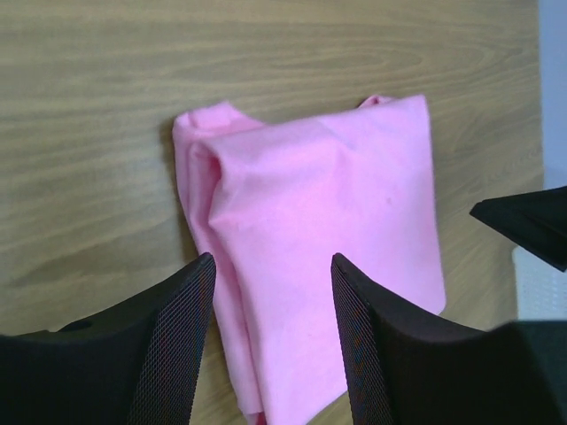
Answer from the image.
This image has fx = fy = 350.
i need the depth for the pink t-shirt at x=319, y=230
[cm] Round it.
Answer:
Roughly 25 cm
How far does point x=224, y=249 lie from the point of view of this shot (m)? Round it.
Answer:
Roughly 0.21 m
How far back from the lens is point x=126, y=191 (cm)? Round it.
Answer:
Roughly 19 cm
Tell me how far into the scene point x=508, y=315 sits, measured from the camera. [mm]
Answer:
Roughly 548 mm
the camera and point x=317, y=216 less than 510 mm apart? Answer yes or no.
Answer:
Yes
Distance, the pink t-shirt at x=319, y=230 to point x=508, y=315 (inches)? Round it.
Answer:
Roughly 18 in
